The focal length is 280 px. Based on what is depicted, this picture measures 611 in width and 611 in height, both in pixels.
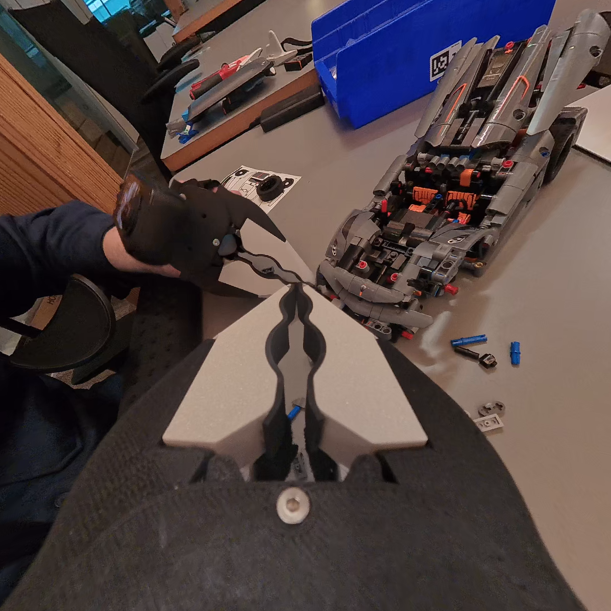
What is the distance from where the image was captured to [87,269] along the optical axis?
0.325m

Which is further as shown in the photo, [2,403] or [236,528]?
[2,403]

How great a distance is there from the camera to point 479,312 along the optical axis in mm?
227

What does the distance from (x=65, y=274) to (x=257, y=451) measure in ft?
1.267

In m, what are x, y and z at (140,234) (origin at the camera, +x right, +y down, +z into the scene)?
(-0.091, -0.039, 0.151)

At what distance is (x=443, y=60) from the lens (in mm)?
394

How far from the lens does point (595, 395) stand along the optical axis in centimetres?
17.5

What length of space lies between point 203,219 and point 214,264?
0.132 ft

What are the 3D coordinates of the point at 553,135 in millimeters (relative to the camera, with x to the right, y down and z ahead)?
(210, -143, 247)

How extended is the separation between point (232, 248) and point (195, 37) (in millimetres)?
1586

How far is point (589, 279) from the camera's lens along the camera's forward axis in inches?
8.36

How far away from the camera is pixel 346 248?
26.2 centimetres

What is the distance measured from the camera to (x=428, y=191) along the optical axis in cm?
26.8

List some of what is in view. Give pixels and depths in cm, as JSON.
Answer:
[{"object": "pale table", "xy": [539, 340], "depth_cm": 20.2}, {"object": "sticker sheet", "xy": [248, 182], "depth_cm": 48.5}, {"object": "black connector", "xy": [477, 356], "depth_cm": 20.5}, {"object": "flat grey plate", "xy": [489, 422], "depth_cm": 18.2}, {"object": "blue bin", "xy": [378, 53], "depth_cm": 37.1}, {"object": "small black tyre", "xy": [270, 187], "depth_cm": 43.1}]

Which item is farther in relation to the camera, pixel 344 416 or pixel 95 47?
pixel 95 47

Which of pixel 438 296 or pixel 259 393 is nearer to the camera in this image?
pixel 259 393

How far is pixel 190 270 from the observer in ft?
0.792

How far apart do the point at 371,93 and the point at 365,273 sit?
1.036 ft
